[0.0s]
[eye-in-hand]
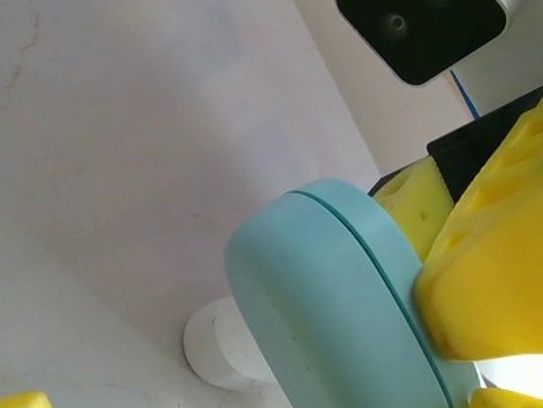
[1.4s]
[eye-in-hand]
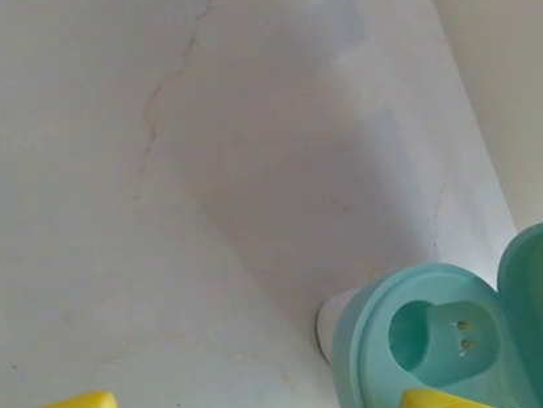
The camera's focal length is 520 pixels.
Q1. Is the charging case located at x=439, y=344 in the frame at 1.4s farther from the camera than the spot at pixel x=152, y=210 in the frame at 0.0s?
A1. no

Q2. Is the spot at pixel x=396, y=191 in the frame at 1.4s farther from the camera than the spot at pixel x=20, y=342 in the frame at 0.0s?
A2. yes

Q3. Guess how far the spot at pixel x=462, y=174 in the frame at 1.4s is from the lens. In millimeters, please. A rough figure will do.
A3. approximately 530 millimeters

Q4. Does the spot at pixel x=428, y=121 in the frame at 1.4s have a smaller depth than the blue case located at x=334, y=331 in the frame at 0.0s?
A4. no

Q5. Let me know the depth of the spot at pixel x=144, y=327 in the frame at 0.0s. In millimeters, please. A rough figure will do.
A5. approximately 228 millimeters

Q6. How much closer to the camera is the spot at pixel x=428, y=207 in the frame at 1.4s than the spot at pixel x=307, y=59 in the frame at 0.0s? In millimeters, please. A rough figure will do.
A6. 217 millimeters

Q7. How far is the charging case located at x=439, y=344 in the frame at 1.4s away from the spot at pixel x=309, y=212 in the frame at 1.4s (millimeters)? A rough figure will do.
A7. approximately 171 millimeters

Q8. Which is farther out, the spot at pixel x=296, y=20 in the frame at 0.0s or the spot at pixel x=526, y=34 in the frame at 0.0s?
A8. the spot at pixel x=296, y=20 in the frame at 0.0s

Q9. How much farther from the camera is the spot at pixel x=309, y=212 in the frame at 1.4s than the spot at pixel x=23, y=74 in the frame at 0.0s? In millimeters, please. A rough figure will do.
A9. 39 millimeters

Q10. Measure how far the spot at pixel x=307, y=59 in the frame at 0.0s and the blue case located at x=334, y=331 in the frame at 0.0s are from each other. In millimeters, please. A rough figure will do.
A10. approximately 584 millimeters

